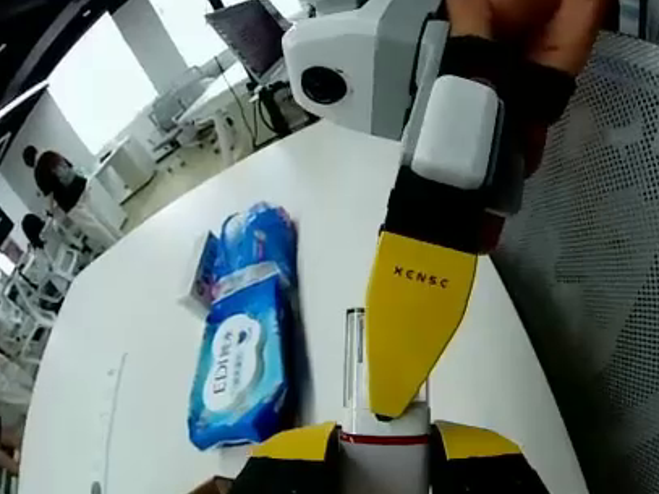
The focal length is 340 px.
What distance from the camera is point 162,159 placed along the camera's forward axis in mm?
4373

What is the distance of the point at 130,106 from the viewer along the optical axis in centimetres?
418.1

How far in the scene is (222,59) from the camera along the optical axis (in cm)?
400.3

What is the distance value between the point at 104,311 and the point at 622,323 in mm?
859

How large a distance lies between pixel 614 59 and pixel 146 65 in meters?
5.38

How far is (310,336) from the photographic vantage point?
0.34 metres

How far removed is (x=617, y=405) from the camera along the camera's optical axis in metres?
0.16

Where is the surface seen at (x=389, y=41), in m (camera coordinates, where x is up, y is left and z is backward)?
(0.077, -0.019, -0.110)

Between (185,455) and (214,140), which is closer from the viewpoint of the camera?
(185,455)

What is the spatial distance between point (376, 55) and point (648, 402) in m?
0.26

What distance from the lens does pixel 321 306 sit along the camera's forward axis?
357 mm

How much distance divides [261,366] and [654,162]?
338mm

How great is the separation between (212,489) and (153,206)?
159.89 inches

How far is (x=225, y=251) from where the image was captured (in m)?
0.41

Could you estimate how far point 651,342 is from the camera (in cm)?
13.6

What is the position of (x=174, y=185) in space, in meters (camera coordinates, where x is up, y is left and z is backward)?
(0.742, 1.861, -3.727)

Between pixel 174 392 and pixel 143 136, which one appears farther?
pixel 143 136

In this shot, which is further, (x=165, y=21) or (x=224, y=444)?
(x=165, y=21)

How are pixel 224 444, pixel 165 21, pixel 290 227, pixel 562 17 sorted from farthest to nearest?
pixel 165 21 → pixel 290 227 → pixel 224 444 → pixel 562 17

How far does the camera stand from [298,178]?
22.51 inches

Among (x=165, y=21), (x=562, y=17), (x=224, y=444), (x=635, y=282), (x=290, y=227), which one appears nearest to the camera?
(x=562, y=17)

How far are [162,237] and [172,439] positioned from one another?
0.49 meters

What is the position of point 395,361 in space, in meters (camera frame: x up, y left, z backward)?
(-0.028, -0.016, -0.080)
